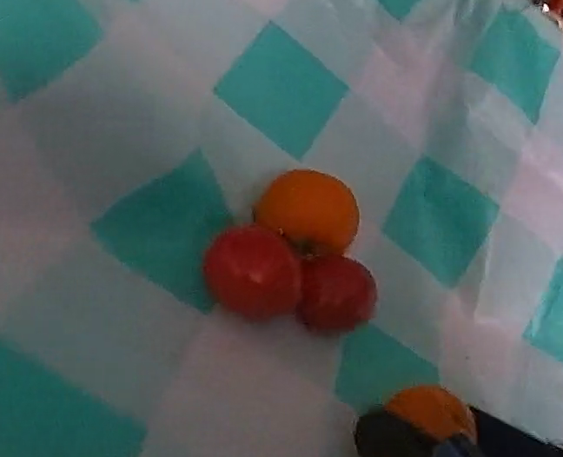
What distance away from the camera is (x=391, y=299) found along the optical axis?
26.4cm

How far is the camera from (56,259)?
17.2 cm

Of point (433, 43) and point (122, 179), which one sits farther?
point (433, 43)

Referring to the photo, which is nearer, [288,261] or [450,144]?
[288,261]

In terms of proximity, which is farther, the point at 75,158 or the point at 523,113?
the point at 523,113

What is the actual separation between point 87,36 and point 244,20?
4.57 inches

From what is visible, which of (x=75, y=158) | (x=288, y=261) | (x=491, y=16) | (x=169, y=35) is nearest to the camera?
(x=75, y=158)

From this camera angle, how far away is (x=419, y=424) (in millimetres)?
167

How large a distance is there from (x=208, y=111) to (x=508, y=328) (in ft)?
0.68

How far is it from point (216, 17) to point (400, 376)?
7.68 inches

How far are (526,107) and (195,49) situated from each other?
19.0 cm

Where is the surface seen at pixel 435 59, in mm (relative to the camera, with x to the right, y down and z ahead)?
(89, -98, 289)

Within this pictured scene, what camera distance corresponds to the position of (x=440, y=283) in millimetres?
291

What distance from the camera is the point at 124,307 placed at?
17.5 cm

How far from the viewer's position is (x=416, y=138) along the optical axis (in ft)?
0.98

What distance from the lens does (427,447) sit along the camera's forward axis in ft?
0.51

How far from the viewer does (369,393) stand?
21.0 cm

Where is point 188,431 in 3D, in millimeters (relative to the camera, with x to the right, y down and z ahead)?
(-28, 61, 152)

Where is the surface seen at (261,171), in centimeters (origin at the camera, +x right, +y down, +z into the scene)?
(-0.9, -2.7, 25.4)

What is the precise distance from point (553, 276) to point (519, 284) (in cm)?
2.7

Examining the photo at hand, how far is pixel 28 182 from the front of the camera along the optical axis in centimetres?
16.1

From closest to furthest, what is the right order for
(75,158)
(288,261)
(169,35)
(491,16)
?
(75,158)
(288,261)
(169,35)
(491,16)

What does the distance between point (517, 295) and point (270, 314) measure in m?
0.17
